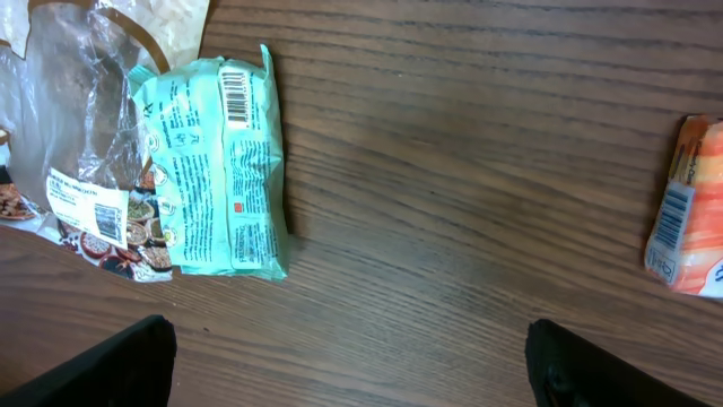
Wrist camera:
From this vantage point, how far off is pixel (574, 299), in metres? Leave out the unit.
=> 0.197
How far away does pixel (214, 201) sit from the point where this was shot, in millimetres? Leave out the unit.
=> 202
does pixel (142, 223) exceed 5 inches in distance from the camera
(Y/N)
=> Y.
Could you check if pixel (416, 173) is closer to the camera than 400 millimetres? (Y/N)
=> Y.
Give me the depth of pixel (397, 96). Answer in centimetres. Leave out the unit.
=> 18.2
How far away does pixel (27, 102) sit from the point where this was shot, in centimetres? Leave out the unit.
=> 20.2
